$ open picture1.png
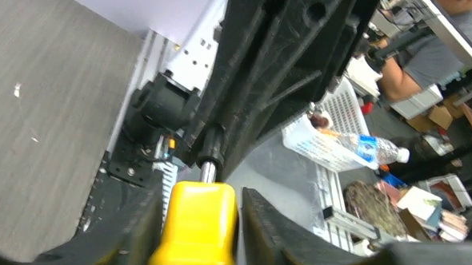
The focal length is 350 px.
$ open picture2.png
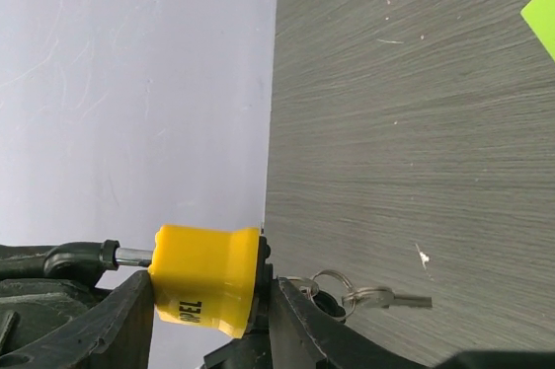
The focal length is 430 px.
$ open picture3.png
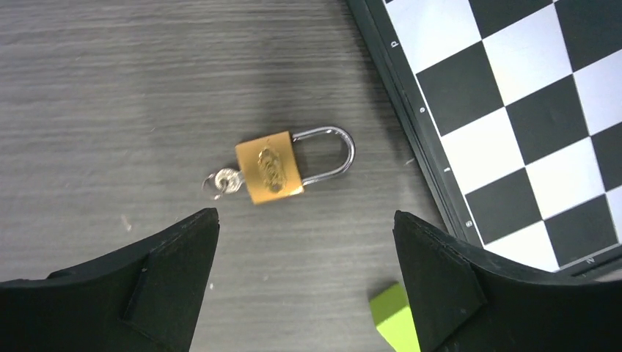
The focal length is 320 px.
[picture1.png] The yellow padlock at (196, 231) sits 110 mm from the camera.
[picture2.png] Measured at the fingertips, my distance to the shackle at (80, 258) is 48 mm.
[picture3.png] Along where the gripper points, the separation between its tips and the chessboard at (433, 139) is 40 mm.
